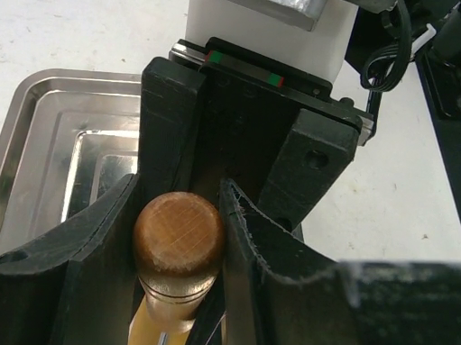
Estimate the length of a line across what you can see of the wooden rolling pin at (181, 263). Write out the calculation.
True span ≈ 2.3 cm
Opposite edges: (136, 263), (221, 263)
Apparent span = 221 - 136 = 85 px
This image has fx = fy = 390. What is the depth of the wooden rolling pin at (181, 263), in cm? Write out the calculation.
Distance from the camera = focal length · true span / apparent span = 390 · 2.3 / 85 = 10.6 cm
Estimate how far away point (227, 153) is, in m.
0.164
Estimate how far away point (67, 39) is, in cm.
42.7
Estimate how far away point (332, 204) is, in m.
0.350
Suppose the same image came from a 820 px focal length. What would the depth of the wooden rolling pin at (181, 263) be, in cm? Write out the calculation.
Distance from the camera = focal length · true span / apparent span = 820 · 2.3 / 85 = 22.2 cm
